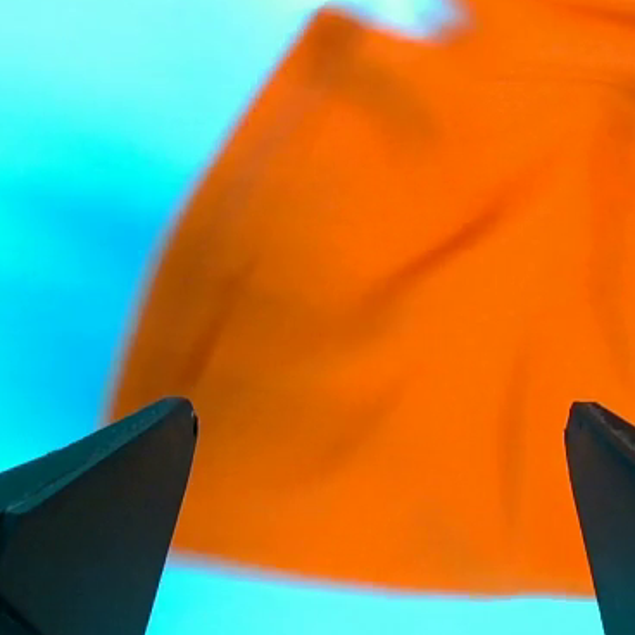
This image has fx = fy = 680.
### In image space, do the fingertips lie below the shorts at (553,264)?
yes

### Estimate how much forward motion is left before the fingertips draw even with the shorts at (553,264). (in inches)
5.6

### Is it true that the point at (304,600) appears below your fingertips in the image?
yes

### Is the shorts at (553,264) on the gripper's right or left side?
right

